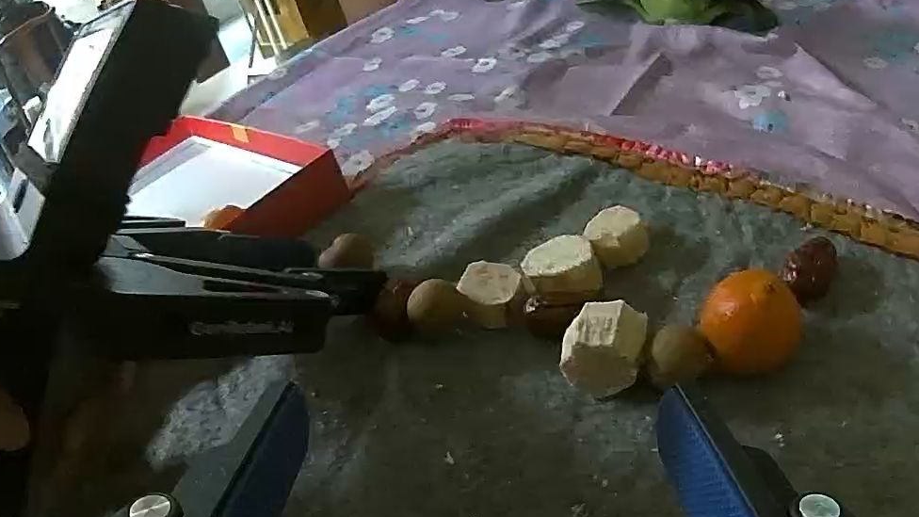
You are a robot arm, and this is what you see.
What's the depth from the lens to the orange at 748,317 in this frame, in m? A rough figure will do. 0.16 m
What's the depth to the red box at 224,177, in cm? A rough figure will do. 39 cm
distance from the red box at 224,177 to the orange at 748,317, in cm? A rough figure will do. 35 cm
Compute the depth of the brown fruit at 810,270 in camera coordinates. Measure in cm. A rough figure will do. 19 cm
